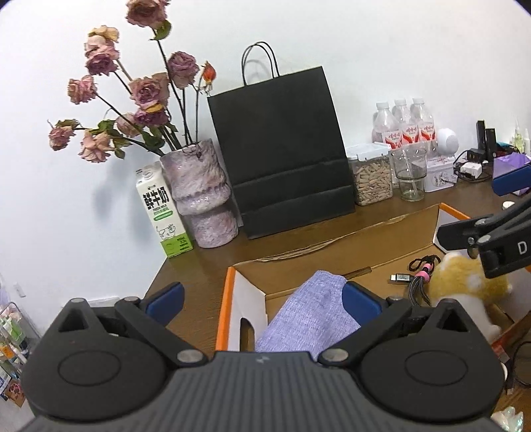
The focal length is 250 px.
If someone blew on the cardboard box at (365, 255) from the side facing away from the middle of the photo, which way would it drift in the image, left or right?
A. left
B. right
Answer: A
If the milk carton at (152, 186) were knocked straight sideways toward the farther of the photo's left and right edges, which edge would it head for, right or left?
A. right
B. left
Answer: A
